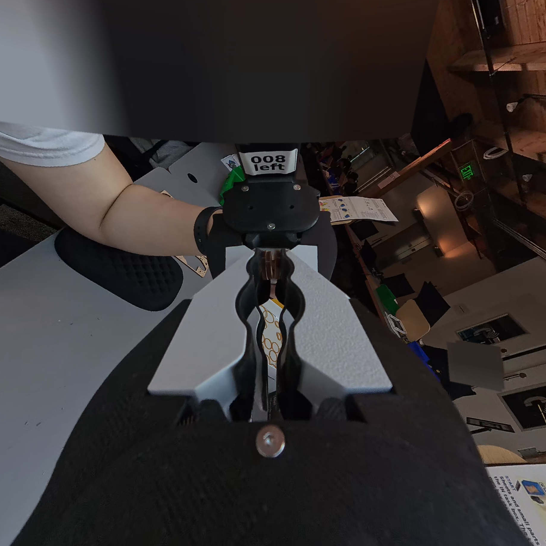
Behind the surface at <394, 386>, at a greater camera distance, sits the surface at <91, 277>, by 282 mm.
Of the surface at <233, 373> and the surface at <73, 290>, the camera is closer to the surface at <233, 373>.
From where the picture was taken, the surface at <532, 503> is about 327 mm away.
Between the surface at <224, 256> and the surface at <441, 370>, the greater distance from the camera belongs to the surface at <441, 370>.
From the surface at <441, 370> to the surface at <91, 277> it is 2642 mm.
The straight-line distance between the surface at <394, 386> and the surface at <224, 256> is 127 mm.
